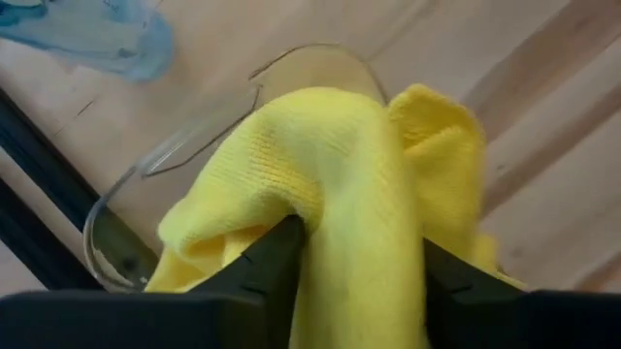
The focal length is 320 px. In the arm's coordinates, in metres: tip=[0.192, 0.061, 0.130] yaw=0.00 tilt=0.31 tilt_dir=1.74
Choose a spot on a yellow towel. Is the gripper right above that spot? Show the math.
Yellow towel: at (361, 241)
Going straight down, the gripper lands at: (341, 232)
Offset right in the picture ≈ 0.005 m
Offset up in the picture ≈ 0.004 m
Picture right, in the arm's axes = (cos(yaw), sin(yaw)) = (cos(0.00), sin(0.00)) = (1.000, 0.000)
Picture up, in the arm's axes = (-sin(yaw), cos(yaw)) = (0.000, 1.000)
Move = offset right × picture right + offset up × picture up = 0.005 × (1.000, 0.000) + 0.004 × (0.000, 1.000) = (0.005, 0.004) m
Target = tip + move = (0.192, 0.061) + (0.005, 0.004) = (0.197, 0.065) m
Distance to move = √(0.005² + 0.004²) = 0.006 m
Lined up (within 0.02 m)? 0.006 < 0.02, so yes
